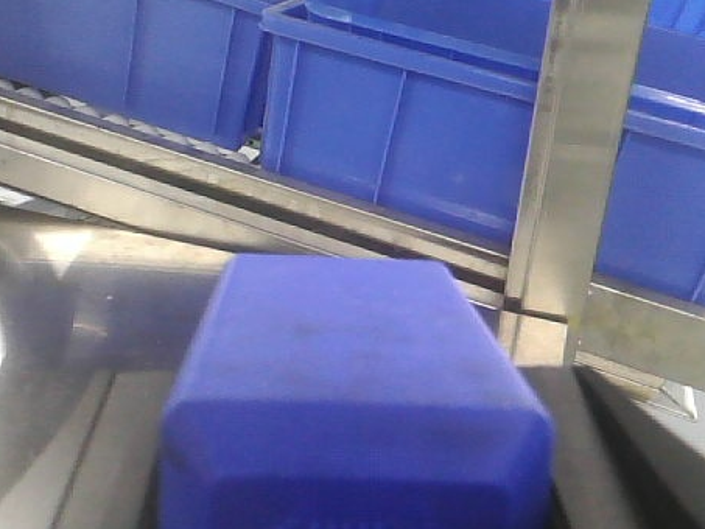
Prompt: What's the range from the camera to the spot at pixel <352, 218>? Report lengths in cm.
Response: 68.4 cm

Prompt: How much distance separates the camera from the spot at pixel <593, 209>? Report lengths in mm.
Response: 574 mm

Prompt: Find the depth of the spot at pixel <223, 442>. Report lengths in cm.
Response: 7.8 cm

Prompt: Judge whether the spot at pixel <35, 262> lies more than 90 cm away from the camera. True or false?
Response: false

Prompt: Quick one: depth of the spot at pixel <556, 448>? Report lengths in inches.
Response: 3.7 in

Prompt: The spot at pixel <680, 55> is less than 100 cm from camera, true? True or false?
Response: true

